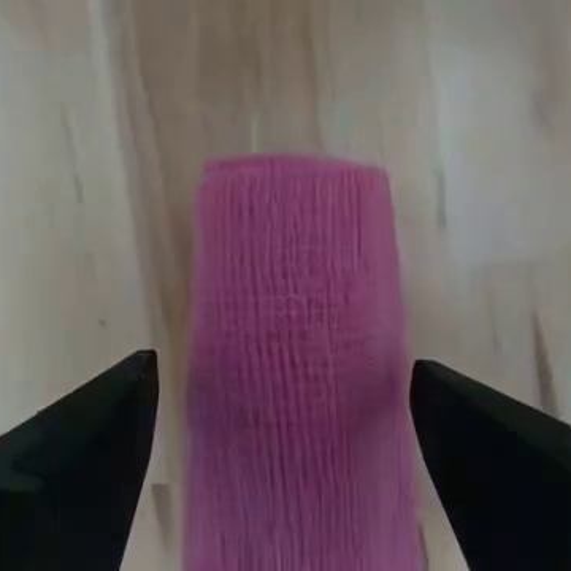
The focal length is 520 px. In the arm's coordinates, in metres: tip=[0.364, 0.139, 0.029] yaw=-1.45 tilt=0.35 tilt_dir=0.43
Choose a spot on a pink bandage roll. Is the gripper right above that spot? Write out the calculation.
Pink bandage roll: at (298, 492)
Where the gripper would land: (290, 374)
Error right in the image ~ 0.001 m
Error up in the image ~ -0.023 m
Image right, in the arm's axes = (cos(yaw), sin(yaw)) = (cos(-1.45), sin(-1.45)) = (0.121, -0.993)
Image up, in the arm's axes = (-sin(yaw), cos(yaw)) = (0.993, 0.121)
Move = error right * image right + error up * image up = 0.001 * (0.121, -0.993) + (-0.023) * (0.993, 0.121) = (-0.023, -0.004) m
Goal = tip + move = (0.364, 0.139) + (-0.023, -0.004) = (0.341, 0.135) m
Distance to move = sqrt((-0.023)**2 + (-0.004)**2) = 0.023 m
Lined up (within 0.02 m)? 0.023 >= 0.02, so no
